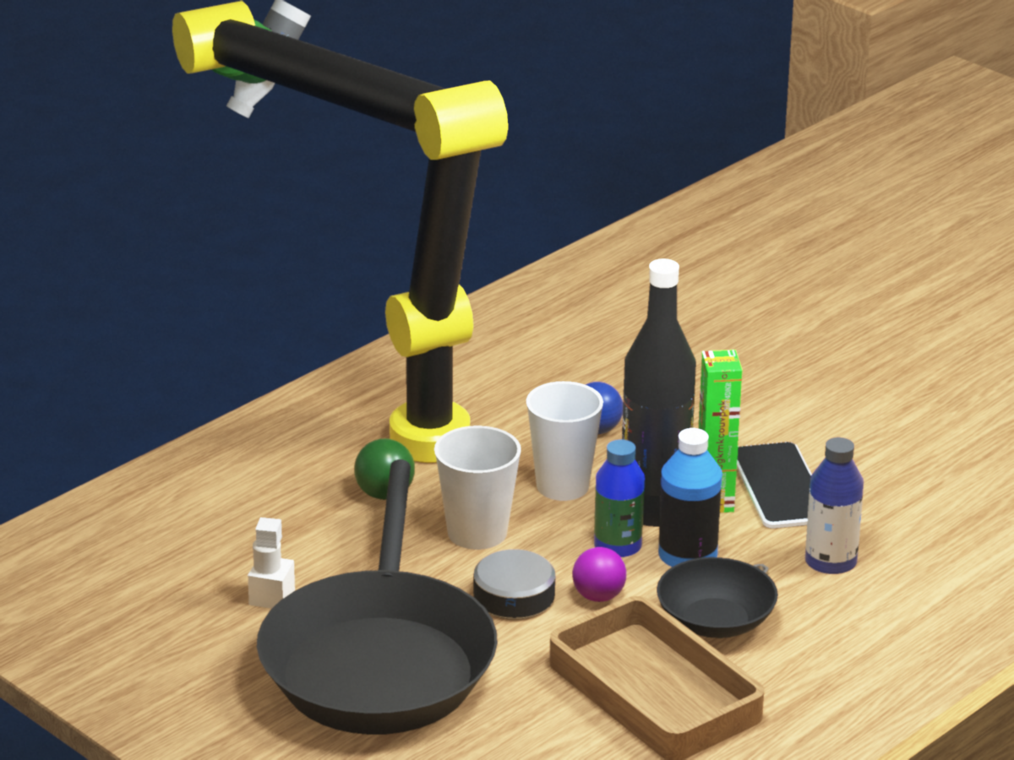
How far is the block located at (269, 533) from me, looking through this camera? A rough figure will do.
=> 309 cm
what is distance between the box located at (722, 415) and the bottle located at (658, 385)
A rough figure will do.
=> 9 cm
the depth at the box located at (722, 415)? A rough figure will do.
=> 321 cm
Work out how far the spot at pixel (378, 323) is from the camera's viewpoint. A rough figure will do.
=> 539 cm
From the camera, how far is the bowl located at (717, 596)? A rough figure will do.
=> 314 cm
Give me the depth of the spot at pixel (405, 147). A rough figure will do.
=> 598 cm
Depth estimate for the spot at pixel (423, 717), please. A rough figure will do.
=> 293 cm
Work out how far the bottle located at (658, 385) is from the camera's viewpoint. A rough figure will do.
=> 316 cm
